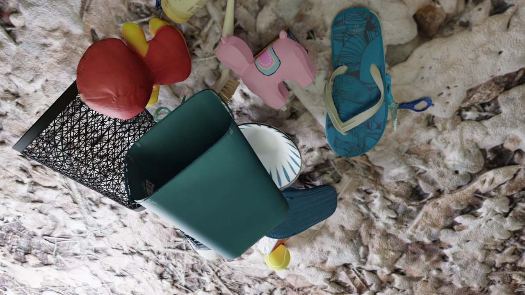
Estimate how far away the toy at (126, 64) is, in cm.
63.1
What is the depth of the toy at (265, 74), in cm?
62.2
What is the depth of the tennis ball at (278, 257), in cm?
94.6
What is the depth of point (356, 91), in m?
0.65
